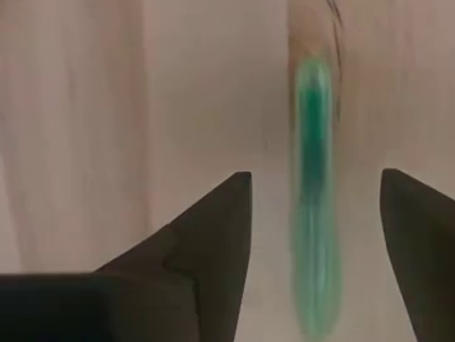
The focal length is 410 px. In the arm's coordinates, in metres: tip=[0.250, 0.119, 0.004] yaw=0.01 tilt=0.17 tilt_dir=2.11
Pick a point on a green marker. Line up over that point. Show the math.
Green marker: at (313, 133)
Going straight down, the gripper lands at: (319, 166)
Error right in the picture ≈ -0.002 m
Error up in the picture ≈ 0.010 m
Picture right, in the arm's axes = (cos(yaw), sin(yaw)) = (cos(0.01), sin(0.01)) = (1.000, 0.010)
Picture up, in the arm's axes = (-sin(yaw), cos(yaw)) = (-0.010, 1.000)
Move = error right × picture right + error up × picture up = -0.002 × (1.000, 0.010) + 0.010 × (-0.010, 1.000) = (-0.002, 0.010) m
Goal = tip + move = (0.250, 0.119) + (-0.002, 0.010) = (0.248, 0.129) m
Length of the move = √((-0.002)² + 0.010²) = 0.010 m
Lined up already (within 0.02 m)? 0.010 < 0.02, so yes
